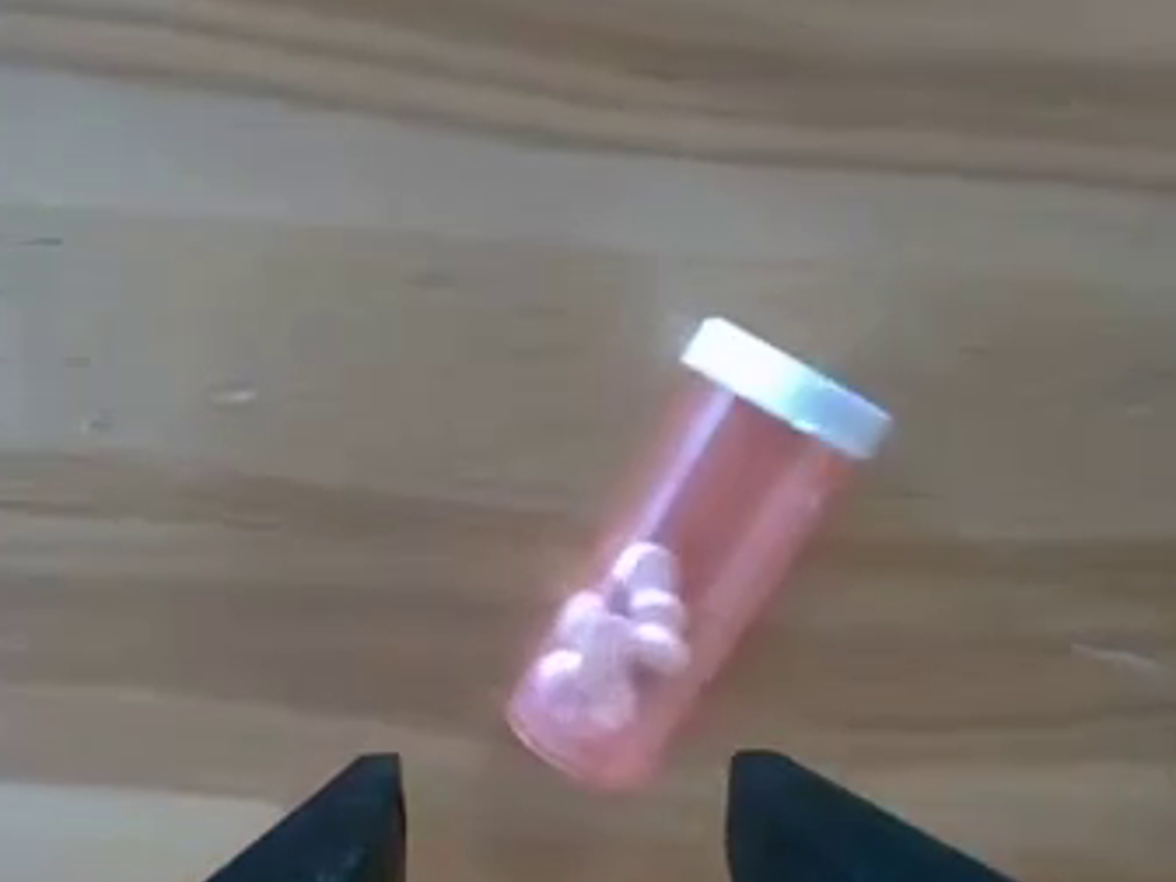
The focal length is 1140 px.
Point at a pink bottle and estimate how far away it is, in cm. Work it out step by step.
Position in the image: (684, 558)
Edges: (557, 769), (802, 361)
Span in pixels = sqrt((802 - 557)^2 + (769 - 361)^2) = 476 px
Actual span: about 7.4 cm
Depth = focal length * actual span / span in pixels = 1140 * 7.4 / 476 = 17.7 cm
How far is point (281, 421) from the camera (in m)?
0.17
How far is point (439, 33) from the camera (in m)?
0.15
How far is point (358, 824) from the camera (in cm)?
8.6
